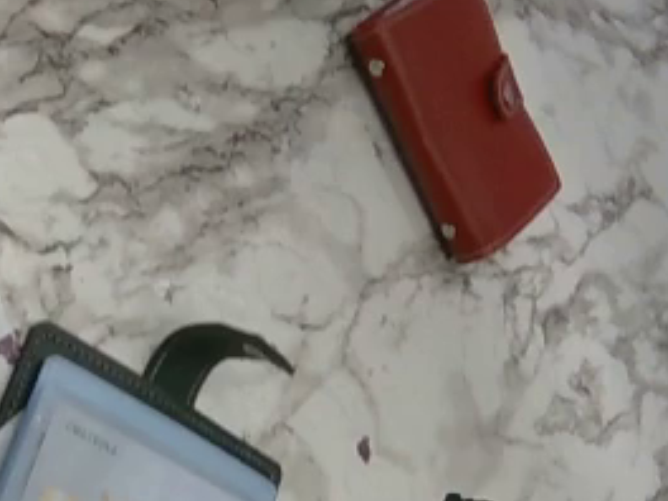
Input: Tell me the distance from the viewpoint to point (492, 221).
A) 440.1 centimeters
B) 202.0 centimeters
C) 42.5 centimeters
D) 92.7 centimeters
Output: C) 42.5 centimeters
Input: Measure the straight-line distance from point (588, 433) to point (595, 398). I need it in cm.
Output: 2.0 centimeters
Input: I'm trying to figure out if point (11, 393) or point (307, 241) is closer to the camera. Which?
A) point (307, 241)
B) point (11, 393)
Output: B) point (11, 393)
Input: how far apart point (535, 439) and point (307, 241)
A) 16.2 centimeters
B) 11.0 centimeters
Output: A) 16.2 centimeters
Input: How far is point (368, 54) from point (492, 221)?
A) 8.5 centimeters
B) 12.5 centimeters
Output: A) 8.5 centimeters
